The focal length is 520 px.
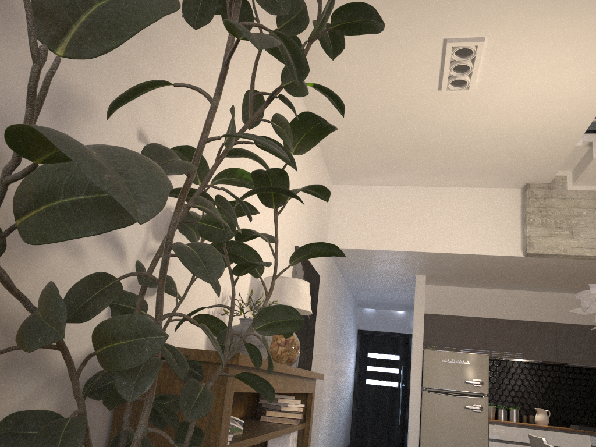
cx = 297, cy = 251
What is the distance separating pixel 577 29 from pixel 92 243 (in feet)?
11.1

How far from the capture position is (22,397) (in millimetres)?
1406

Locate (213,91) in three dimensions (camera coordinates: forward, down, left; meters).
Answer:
(2.60, -0.81, 0.43)

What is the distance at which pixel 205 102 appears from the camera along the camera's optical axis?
8.23ft

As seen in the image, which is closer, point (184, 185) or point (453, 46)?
point (184, 185)

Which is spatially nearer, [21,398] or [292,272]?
[21,398]

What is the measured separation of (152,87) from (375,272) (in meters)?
6.50

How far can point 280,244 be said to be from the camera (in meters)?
4.06

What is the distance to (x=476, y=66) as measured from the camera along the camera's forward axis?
12.7ft

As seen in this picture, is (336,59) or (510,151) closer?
(336,59)

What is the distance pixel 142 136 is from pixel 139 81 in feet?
0.66

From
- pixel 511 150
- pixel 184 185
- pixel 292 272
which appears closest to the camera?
pixel 184 185

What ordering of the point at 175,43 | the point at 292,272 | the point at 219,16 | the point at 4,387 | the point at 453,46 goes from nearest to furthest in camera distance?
the point at 4,387 < the point at 175,43 < the point at 219,16 < the point at 453,46 < the point at 292,272

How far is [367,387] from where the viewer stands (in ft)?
33.9

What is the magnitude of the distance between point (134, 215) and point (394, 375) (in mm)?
10372

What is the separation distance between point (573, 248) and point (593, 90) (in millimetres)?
2036

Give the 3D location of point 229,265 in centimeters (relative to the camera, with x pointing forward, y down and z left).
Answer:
(161, 4, 22)

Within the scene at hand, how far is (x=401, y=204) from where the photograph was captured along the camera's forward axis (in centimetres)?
624

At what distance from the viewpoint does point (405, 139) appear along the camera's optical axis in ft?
16.9

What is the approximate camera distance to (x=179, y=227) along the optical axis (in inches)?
88.8

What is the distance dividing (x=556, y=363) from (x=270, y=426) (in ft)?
18.4

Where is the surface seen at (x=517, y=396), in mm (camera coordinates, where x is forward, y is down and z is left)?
(7137, 1997, -3034)

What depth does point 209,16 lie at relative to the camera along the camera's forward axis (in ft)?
4.39
